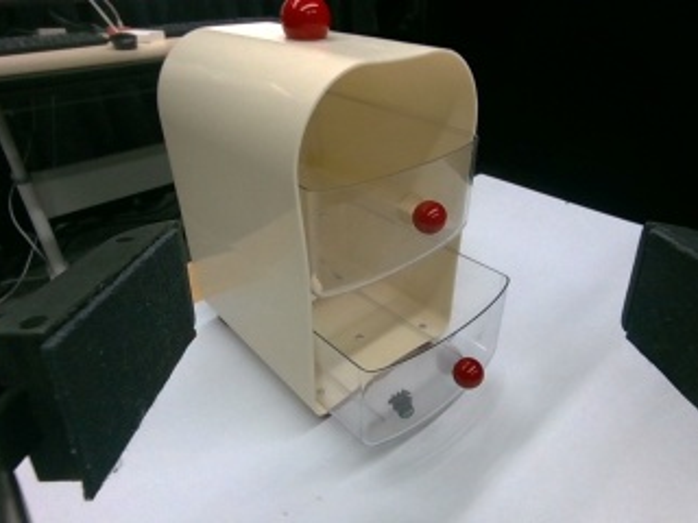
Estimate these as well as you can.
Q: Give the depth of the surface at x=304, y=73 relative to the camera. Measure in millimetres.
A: 212 millimetres.
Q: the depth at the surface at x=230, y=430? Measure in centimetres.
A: 30.4 centimetres.
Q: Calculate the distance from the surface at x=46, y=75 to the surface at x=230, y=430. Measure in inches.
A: 36.7 inches.
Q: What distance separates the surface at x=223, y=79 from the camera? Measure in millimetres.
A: 247 millimetres.
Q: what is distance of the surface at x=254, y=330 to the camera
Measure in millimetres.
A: 318 millimetres.
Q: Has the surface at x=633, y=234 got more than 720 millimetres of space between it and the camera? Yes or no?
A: No.
